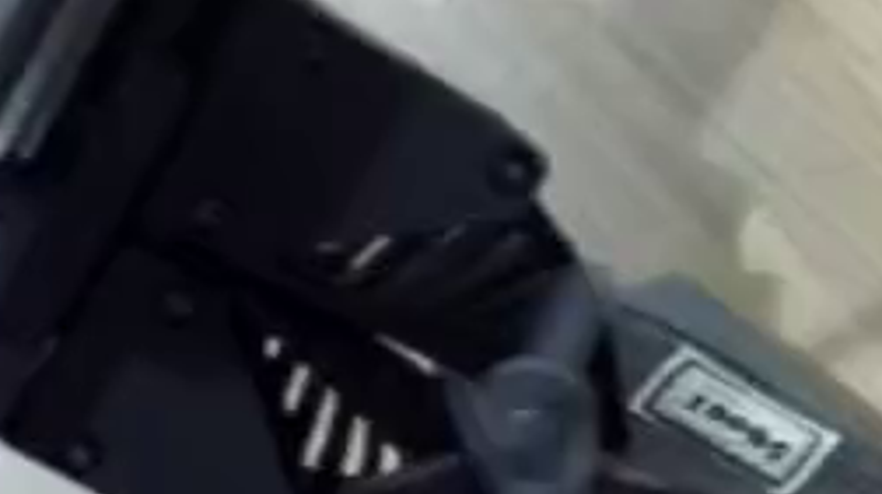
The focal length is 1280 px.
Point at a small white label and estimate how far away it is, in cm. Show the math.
Position in the image: (691, 394)
Edges: (655, 373), (814, 469)
Span in the image = √((814 − 655)² + (469 − 373)²) = 186 px
Physical span ≈ 3.6 cm
Distance from the camera = focal length × physical span / span in the image = 1280 × 3.6 / 186 = 24.8 cm
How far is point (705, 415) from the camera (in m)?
0.251
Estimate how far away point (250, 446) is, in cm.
20.8
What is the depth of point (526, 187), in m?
0.202
